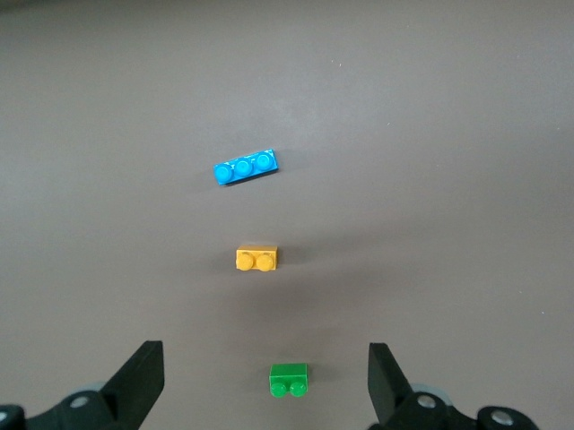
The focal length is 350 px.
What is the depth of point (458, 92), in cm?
54.2
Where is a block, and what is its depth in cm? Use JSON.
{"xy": [290, 378], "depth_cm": 57.5}
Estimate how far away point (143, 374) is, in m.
0.130
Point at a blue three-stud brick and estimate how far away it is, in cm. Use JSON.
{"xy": [260, 163], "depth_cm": 52.2}
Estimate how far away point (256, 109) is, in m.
0.553
